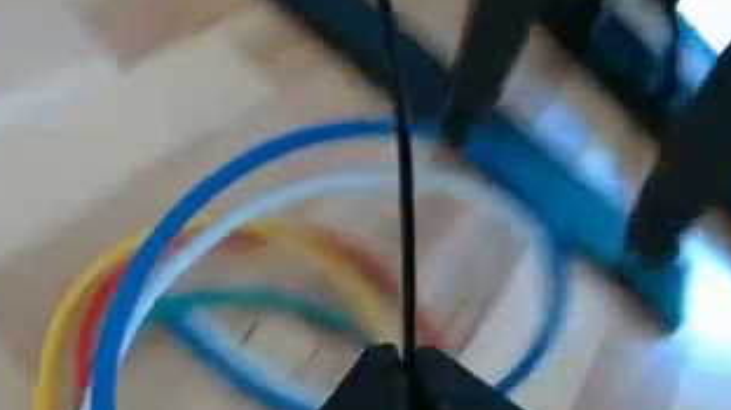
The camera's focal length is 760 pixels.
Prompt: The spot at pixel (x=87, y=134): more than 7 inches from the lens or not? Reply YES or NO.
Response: YES.

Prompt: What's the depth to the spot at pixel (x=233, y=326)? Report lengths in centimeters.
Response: Roughly 24.2 centimeters.

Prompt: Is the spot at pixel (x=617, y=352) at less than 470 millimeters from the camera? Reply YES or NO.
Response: YES.

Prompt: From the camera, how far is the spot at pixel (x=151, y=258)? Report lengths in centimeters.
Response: Roughly 23.4 centimeters.

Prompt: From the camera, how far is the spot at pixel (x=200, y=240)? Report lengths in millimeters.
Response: Roughly 255 millimeters.

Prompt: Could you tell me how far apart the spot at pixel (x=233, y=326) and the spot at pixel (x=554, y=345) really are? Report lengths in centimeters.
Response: Roughly 15.1 centimeters.

